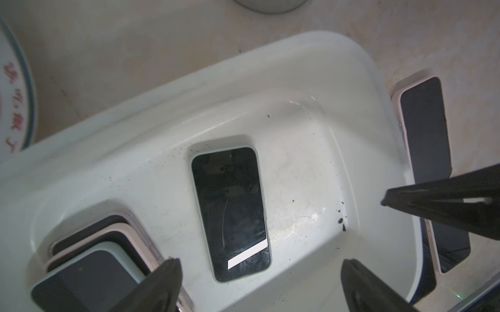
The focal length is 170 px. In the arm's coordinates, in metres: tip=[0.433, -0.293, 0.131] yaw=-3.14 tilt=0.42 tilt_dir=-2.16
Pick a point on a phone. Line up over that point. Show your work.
Phone: at (228, 185)
Going straight down, the gripper lands at: (233, 198)
Gap right in the picture: about -0.005 m
Gap up in the picture: about 0.015 m
Picture right, in the arm's axes = (cos(yaw), sin(yaw)) = (cos(-3.14), sin(-3.14)) = (-1.000, -0.002)
Picture up, in the arm's axes = (-sin(yaw), cos(yaw)) = (0.002, -1.000)
Move = gap right * picture right + gap up * picture up = -0.005 * (-1.000, -0.002) + 0.015 * (0.002, -1.000) = (0.005, -0.015) m
Target = tip + move = (0.433, -0.293) + (0.005, -0.015) = (0.438, -0.308) m
Length of the move = sqrt(0.005^2 + (-0.015)^2) = 0.016 m
Lined up to begin with (within 0.02 m)? 0.016 < 0.02, so yes
